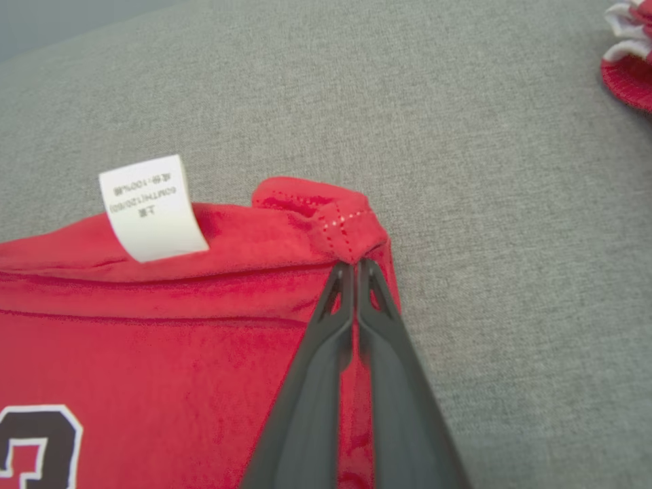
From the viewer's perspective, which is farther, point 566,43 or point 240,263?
point 566,43

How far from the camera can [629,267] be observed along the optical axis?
12.4cm

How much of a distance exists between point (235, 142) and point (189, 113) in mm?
41

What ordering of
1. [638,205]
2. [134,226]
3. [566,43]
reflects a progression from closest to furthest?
1. [134,226]
2. [638,205]
3. [566,43]

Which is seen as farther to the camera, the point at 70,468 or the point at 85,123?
the point at 85,123

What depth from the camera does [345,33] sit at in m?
0.203

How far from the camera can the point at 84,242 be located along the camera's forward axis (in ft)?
0.500

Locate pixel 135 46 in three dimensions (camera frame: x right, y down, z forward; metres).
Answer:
(-0.139, -0.145, 0.245)

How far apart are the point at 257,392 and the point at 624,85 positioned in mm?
213

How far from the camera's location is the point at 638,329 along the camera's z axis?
4.59 inches

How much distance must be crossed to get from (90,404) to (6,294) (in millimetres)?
69

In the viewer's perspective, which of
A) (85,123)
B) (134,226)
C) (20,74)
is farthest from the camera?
(20,74)

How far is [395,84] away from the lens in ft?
0.582

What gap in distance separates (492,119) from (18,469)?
0.262 m

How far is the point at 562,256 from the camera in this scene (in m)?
0.130

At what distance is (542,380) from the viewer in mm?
117

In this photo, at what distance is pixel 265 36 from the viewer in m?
0.218

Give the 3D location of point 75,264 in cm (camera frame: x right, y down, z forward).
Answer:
(-10.9, 0.9, 14.9)

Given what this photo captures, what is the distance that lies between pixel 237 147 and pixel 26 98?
19.5 centimetres

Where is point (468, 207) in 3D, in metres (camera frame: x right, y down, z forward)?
(0.062, -0.016, 0.144)

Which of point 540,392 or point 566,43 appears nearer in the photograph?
point 540,392

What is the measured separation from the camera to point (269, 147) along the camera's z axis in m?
0.176

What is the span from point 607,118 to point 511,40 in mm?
68
